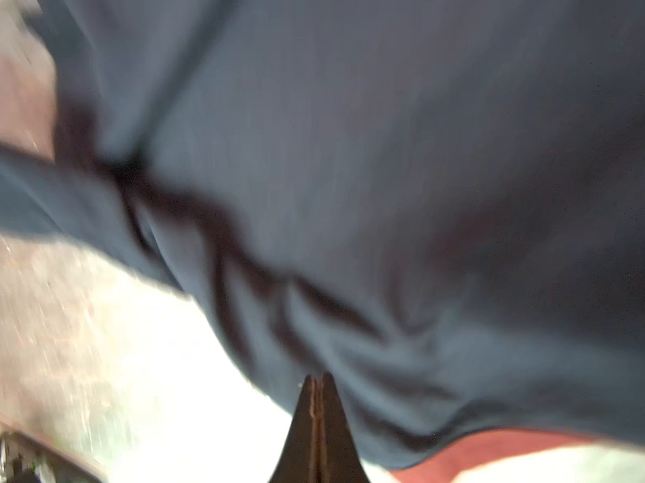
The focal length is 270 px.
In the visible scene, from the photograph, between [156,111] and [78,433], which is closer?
[156,111]

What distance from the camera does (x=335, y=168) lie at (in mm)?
173

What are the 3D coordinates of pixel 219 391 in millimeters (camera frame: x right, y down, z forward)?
(-87, 118, 227)

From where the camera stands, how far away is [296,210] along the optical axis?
18.3 centimetres

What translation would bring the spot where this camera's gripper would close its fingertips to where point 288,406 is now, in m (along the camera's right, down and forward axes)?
(-0.021, 0.064, 0.105)

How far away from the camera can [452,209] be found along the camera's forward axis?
0.151 metres

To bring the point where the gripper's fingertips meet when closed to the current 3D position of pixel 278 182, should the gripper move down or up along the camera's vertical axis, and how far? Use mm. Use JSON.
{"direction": "up", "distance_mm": 87}

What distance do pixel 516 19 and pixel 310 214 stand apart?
14.4 cm

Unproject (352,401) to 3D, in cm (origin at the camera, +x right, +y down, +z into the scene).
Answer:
(1.9, 9.9, 18.3)

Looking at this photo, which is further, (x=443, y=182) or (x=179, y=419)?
(x=179, y=419)

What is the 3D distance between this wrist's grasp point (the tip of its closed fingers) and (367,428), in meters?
0.113

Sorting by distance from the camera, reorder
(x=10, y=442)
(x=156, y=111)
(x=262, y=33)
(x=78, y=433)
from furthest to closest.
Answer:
(x=10, y=442) > (x=78, y=433) > (x=156, y=111) > (x=262, y=33)

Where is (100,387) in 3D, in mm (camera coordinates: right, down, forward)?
(-242, 148, 291)

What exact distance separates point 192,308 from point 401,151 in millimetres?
202

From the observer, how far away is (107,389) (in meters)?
0.286

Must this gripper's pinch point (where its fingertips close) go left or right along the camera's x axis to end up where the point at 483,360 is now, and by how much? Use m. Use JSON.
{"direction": "right", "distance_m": 0.091}

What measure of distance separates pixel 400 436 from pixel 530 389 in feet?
0.255

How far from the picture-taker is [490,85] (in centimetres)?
14.3

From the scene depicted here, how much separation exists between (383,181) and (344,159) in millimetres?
28

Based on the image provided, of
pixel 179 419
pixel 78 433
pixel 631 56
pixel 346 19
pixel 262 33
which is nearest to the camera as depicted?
pixel 631 56

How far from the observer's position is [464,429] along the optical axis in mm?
160

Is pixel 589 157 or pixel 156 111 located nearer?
pixel 589 157

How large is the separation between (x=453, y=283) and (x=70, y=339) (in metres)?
0.407

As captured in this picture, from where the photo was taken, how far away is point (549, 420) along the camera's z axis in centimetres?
14.4

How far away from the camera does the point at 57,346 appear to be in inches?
12.57

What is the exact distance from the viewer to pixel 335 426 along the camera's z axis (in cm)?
7.0

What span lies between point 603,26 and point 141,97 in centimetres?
30.9
